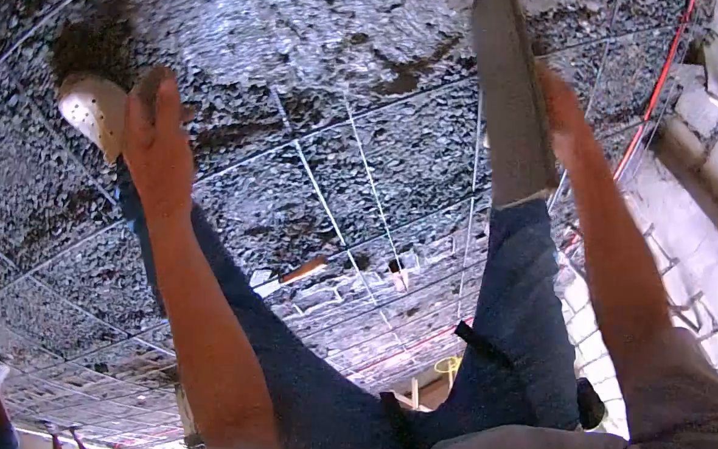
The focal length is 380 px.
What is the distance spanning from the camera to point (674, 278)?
126.5 centimetres

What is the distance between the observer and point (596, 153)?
346 millimetres

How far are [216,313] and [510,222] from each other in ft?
1.88

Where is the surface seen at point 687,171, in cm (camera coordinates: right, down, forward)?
(127.4, -17.9, 103.3)

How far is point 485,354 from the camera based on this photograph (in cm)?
52.7

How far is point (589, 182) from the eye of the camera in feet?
1.16

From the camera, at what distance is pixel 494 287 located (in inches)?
24.26

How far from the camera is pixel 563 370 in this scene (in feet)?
1.63

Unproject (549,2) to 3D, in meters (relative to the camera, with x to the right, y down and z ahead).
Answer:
(0.381, -0.454, 0.595)

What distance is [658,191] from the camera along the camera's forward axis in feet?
3.90

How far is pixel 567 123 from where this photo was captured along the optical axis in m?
0.36

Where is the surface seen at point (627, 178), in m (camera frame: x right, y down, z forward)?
(1.149, -0.178, 1.304)

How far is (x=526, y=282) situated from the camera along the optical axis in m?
0.61

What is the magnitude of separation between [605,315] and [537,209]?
0.41m

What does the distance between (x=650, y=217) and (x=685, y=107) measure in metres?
0.61
